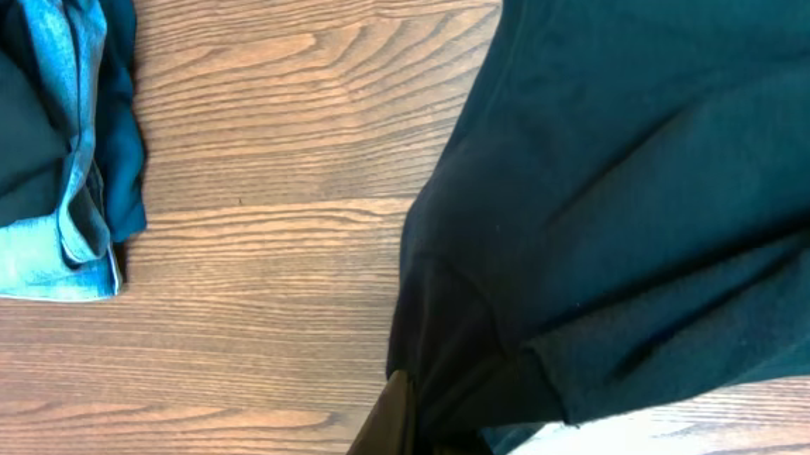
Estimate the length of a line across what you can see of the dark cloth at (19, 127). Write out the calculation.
True span ≈ 12.9 cm
Edges: (19, 9), (19, 219)
Span in pixels = 219 - 9 = 210 px
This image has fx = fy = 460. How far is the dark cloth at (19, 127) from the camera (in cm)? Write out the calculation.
Depth = focal length × true span / span in pixels = 460 × 12.9 / 210 = 28.3 cm
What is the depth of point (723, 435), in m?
0.29
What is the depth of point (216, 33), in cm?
34.5
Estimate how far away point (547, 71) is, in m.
0.30
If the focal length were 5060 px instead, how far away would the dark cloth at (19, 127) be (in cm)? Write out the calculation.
Depth = focal length × true span / span in pixels = 5060 × 12.9 / 210 = 310.8 cm
